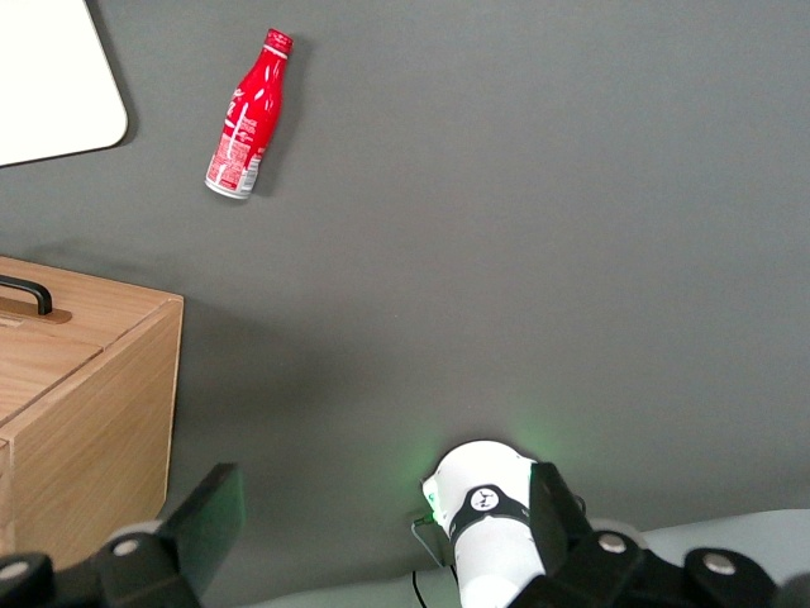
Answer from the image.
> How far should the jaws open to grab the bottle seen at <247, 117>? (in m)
0.052
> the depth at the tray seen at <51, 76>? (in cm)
55.5
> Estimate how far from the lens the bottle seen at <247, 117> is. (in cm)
53.1
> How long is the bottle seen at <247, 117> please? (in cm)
18.6
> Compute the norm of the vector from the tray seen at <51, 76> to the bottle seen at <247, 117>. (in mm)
242
